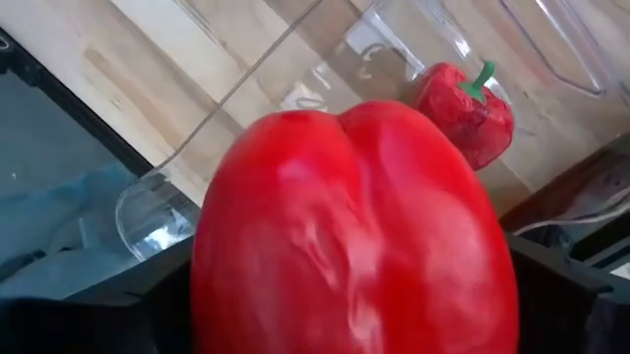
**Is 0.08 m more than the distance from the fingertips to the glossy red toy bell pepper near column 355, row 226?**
yes

